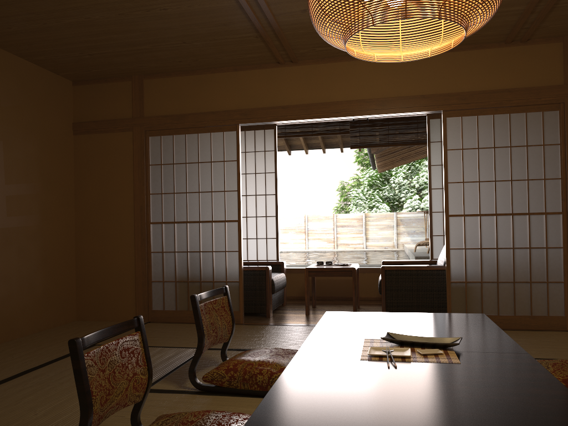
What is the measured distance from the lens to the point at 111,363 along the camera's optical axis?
193 centimetres

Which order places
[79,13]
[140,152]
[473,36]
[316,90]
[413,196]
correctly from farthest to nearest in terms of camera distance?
[413,196]
[140,152]
[316,90]
[473,36]
[79,13]

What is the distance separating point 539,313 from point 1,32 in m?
7.46

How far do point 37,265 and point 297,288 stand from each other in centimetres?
307

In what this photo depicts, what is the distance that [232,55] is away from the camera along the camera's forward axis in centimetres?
449

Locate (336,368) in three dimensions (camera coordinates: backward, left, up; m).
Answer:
(-1.95, -0.21, -0.58)

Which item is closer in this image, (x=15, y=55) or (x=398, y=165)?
(x=15, y=55)

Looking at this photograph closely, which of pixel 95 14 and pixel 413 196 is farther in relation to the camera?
pixel 413 196

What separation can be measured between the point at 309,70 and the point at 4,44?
8.63 ft

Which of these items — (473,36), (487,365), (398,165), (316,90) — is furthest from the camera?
(398,165)

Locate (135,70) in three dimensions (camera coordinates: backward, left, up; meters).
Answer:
(-4.84, 1.46, 1.50)

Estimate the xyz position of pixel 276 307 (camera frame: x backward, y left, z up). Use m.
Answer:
(-5.38, 0.08, -0.93)

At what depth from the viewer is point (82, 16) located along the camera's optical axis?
11.9ft

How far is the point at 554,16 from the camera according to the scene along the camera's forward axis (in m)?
3.78

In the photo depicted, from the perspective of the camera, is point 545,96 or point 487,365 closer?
point 487,365

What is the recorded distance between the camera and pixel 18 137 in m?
4.37

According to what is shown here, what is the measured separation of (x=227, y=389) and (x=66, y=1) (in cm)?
278

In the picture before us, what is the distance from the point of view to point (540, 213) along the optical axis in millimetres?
4231

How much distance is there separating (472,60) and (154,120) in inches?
120

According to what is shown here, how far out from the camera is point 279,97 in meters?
4.69

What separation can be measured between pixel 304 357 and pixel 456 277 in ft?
17.9

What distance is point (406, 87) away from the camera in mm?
4449

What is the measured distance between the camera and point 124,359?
2.01 m
